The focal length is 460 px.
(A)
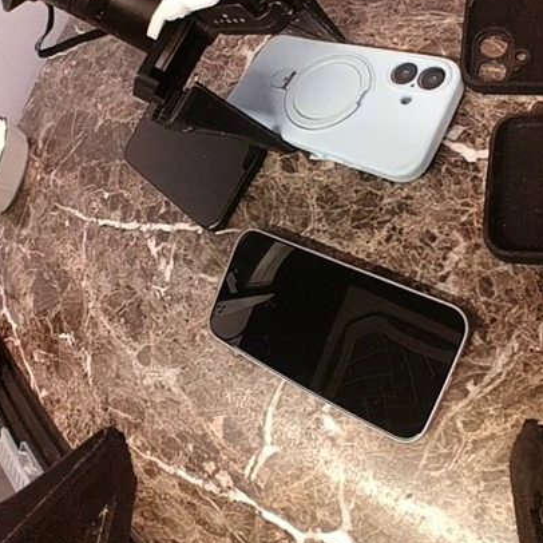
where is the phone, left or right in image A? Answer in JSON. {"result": "right"}
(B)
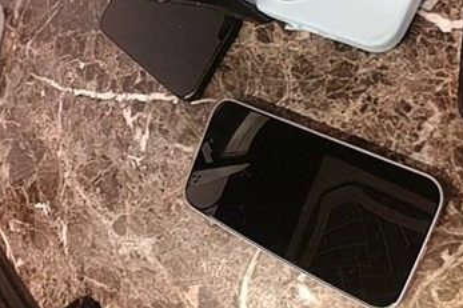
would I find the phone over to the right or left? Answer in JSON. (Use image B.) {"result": "right"}
